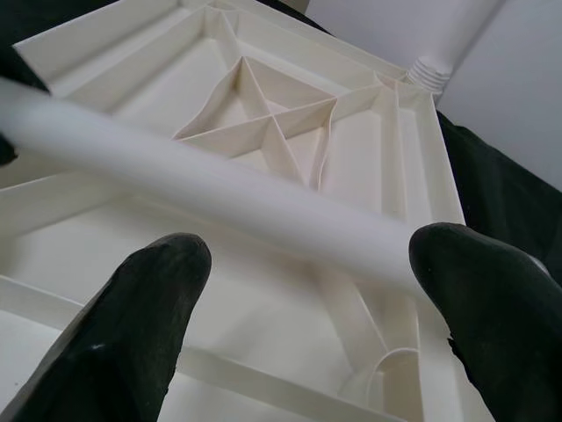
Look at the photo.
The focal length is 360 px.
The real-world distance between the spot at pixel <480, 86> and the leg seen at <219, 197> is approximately 0.375 m.
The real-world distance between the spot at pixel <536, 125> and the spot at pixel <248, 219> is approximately 0.373 m.
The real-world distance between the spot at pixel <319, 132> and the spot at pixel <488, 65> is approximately 0.234 m.
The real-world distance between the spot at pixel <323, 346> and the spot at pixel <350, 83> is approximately 0.289 m.
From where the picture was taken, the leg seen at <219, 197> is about 0.142 m away.
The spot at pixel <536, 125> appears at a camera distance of 0.371 m.
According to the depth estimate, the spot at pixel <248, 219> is 0.146 m from the camera.
